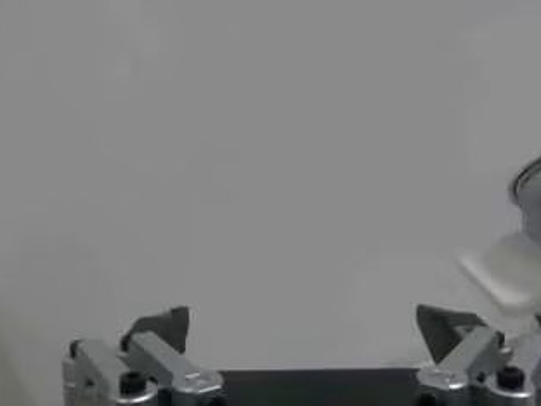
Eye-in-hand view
**Taking depth into account, what's the distance between pixel [117, 301] and pixel [113, 99], in inches? Return JSON.**
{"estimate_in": 8.4}

**Depth estimate for pixel [117, 301], please. Give it in inches. Return JSON.**
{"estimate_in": 24.2}

**Give the depth of pixel [155, 250] relative to the camera. Give it in inches. Return JSON.**
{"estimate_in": 23.8}

**From this vantage point, how far off is pixel [113, 99], in inches? Return JSON.**
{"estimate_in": 22.9}

**how far apart pixel [11, 275] and pixel [387, 96]
Give it in inches. Return JSON.**
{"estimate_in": 17.3}

